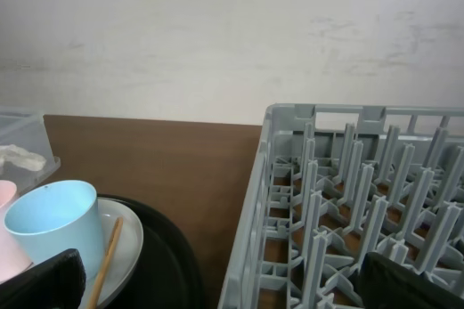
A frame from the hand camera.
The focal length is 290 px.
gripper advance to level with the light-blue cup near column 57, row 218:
6.3in.
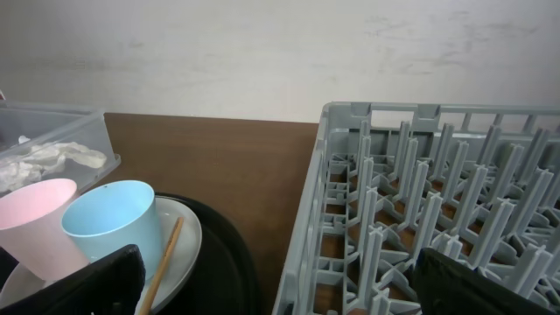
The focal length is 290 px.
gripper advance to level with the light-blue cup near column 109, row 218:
6.1in.
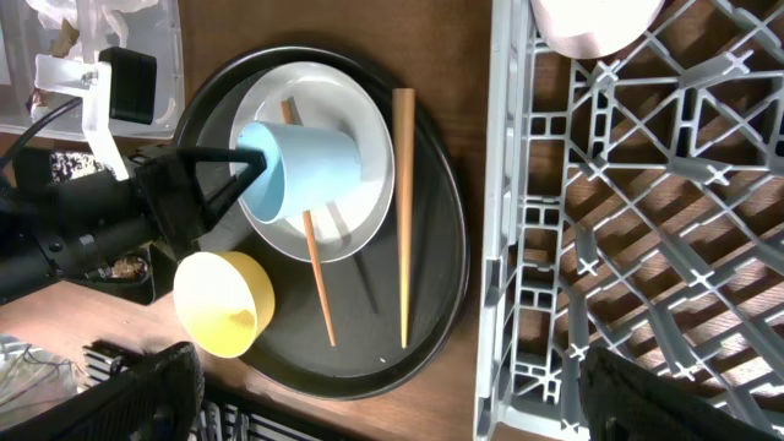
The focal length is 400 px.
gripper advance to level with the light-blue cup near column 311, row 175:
9.0in.
